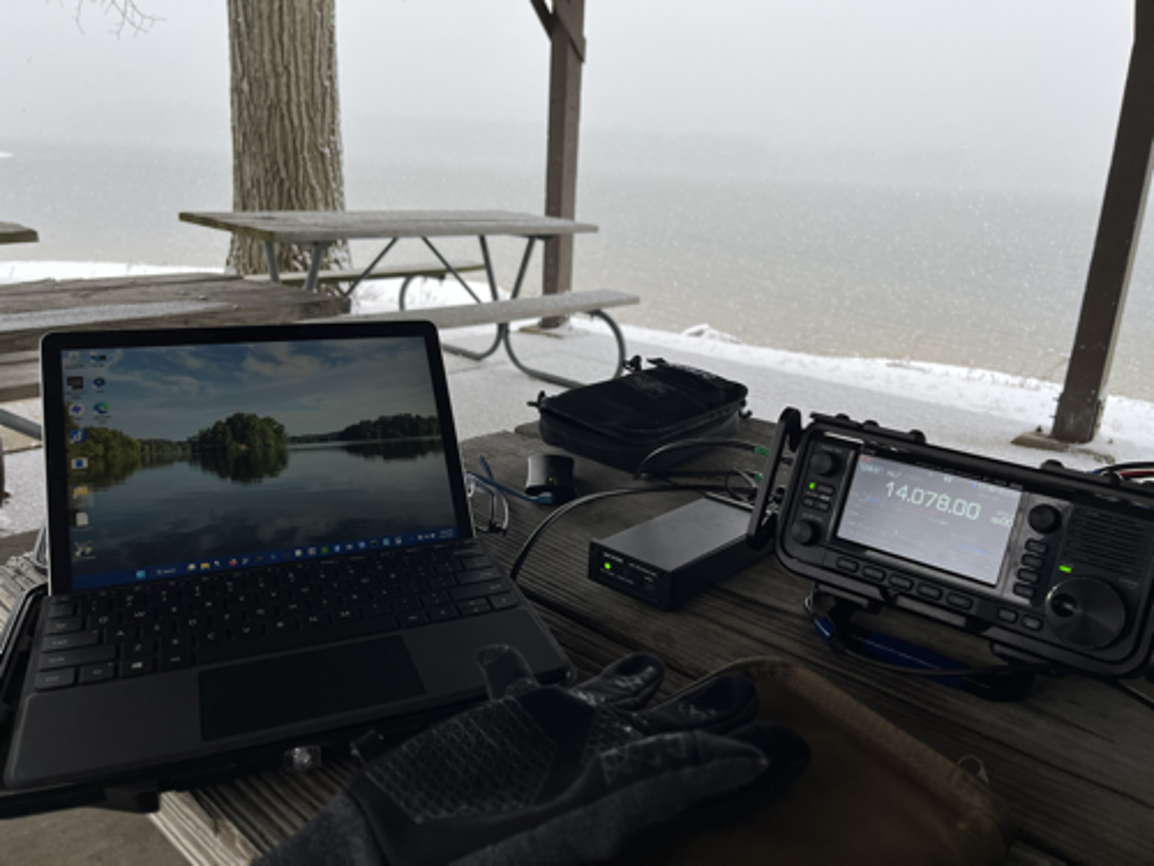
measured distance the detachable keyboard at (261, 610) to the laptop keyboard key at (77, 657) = 3.4 inches
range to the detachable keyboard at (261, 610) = 21.9 inches
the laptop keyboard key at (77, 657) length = 1.3 inches
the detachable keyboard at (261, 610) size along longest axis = 9.1 inches
